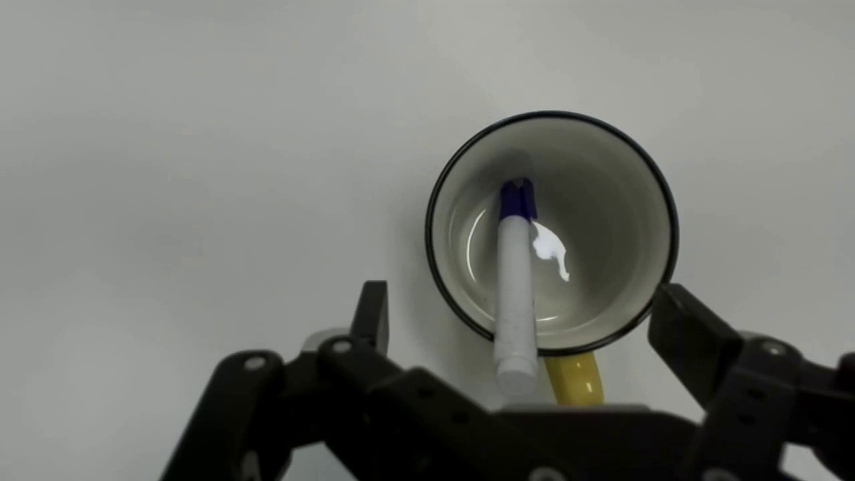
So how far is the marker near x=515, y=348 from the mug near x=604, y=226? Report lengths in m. 0.095 metres.
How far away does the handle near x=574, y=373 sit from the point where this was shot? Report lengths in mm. 187 millimetres.
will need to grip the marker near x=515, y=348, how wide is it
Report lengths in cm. 1.3 centimetres.
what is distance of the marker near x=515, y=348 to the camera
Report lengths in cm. 16.1 centimetres.
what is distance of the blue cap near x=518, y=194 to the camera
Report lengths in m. 0.237 metres.
